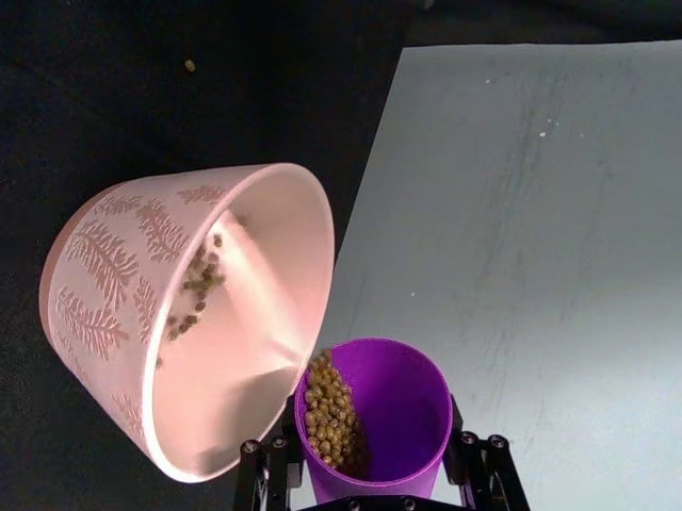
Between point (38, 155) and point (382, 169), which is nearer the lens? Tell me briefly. Point (38, 155).
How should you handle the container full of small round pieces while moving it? Keep it steady and tilt it slowly so the pieces don't spill.
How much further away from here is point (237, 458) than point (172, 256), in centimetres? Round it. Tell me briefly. About 6 cm further away.
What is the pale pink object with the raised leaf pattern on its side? A pot-like container
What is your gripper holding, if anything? A purple cup
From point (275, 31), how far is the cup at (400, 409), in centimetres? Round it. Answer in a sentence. They're about 24 cm apart.
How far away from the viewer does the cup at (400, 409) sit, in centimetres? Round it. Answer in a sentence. I'd say 16 cm.
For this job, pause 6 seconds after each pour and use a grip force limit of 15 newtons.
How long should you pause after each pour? You should pause for 6 seconds after each pour.
